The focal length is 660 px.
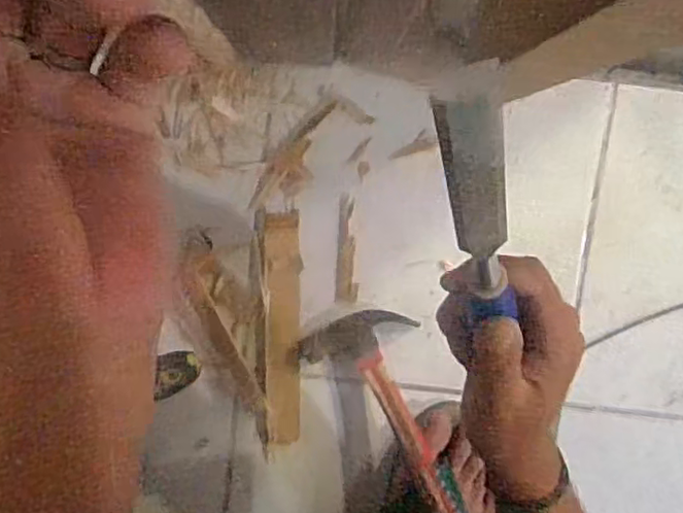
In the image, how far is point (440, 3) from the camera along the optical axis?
0.568 meters

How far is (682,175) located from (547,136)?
0.122 metres

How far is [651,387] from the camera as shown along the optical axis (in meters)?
0.603

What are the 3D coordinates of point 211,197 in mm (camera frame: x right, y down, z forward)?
(-115, -52, 583)

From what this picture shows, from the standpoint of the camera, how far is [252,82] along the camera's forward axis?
0.571 metres

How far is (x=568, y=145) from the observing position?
58.9 centimetres

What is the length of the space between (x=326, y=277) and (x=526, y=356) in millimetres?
290

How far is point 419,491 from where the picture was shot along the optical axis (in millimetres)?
559

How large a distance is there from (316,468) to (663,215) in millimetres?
390

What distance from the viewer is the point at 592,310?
0.600 meters

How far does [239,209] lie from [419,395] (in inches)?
8.98

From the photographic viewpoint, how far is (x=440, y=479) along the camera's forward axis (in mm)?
558

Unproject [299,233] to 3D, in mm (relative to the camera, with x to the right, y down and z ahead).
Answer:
(-38, -21, 594)

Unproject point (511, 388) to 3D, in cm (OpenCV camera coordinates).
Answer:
(8.4, 6.6, 32.7)

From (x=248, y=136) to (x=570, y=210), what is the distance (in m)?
0.298

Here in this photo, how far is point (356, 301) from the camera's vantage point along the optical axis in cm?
59.5

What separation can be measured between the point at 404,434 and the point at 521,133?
0.284m

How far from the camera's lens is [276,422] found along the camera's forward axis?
609 millimetres
